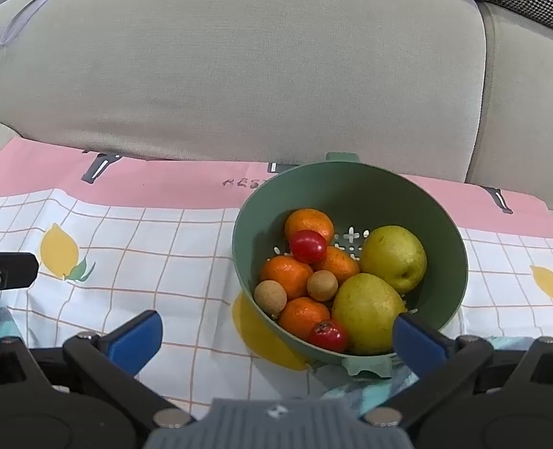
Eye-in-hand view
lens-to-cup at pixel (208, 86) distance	No cup in this image.
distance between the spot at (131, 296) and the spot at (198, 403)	12.2 cm.
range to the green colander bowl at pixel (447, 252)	29.2 cm.
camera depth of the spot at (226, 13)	41.9 cm.
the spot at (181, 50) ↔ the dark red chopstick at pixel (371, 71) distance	No dark red chopstick visible.
